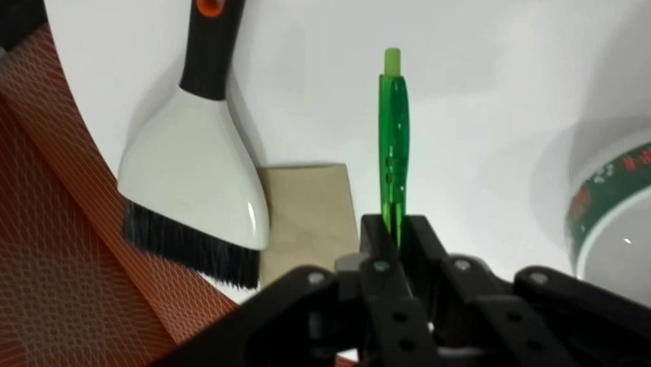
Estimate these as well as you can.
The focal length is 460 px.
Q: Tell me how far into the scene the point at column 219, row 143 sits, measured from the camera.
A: 376 mm
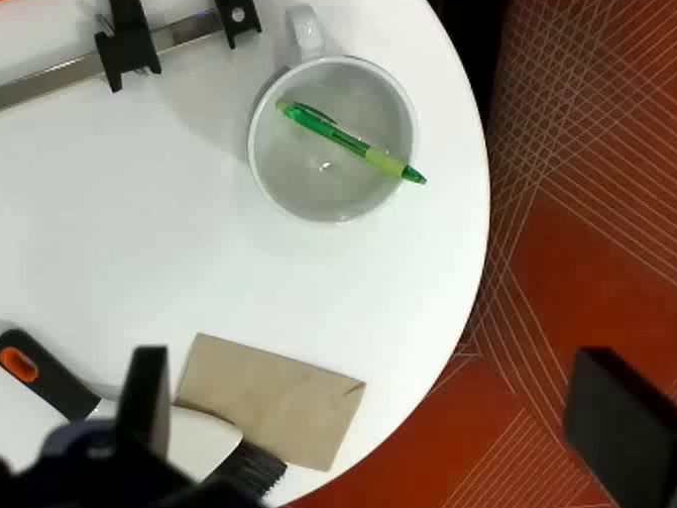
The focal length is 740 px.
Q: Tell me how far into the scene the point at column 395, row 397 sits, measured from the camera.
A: 723 mm
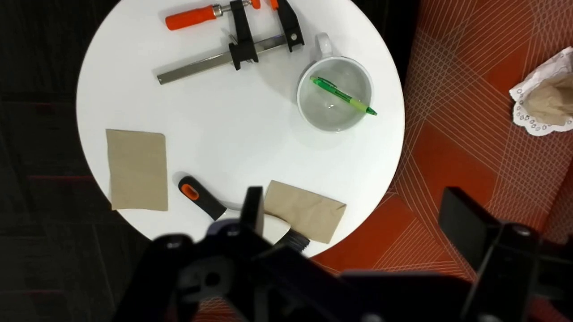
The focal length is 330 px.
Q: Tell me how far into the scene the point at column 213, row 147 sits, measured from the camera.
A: 625 mm
